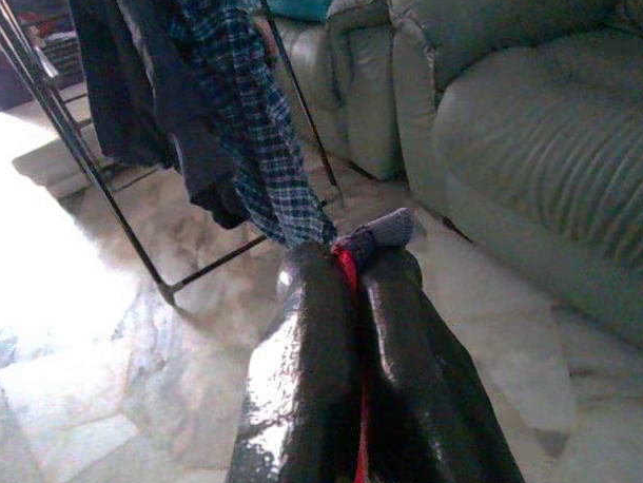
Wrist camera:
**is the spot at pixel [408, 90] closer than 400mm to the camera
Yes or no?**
No

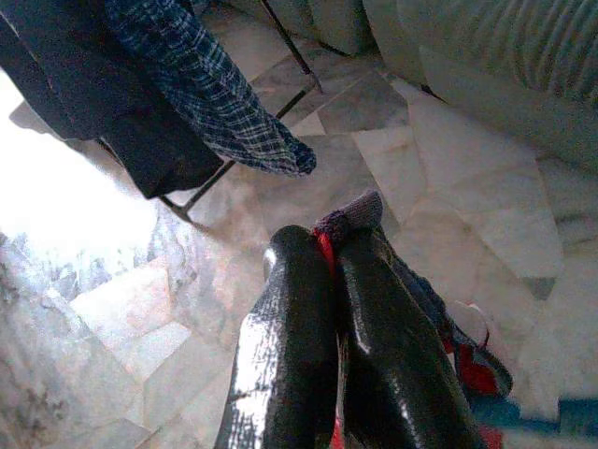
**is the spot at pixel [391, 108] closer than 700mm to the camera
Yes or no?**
No

